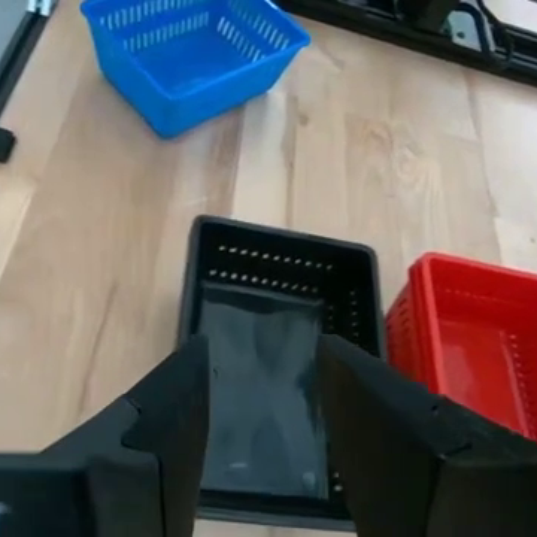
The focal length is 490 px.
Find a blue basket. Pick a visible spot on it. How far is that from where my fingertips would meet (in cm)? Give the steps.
Where the fingertips would meet: pixel (263, 352), depth ≈ 10.9 cm
Blue basket: pixel (194, 54), depth ≈ 43.4 cm
Ahead = object depth − fingertip depth = 43.4 − 10.9 = 32.5 cm
Right of the fingertips ≈ -3.0 cm
Down from the fingertips ≈ -21.3 cm
Total distance = √(ahead² + right² + down²) = √(32.5² + (-3.0)² + (-21.3)²) = 39.0 cm
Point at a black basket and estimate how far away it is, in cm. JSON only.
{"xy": [281, 285], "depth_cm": 31.9}
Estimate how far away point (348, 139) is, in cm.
42.8
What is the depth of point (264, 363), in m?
0.304
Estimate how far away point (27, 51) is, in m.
0.396
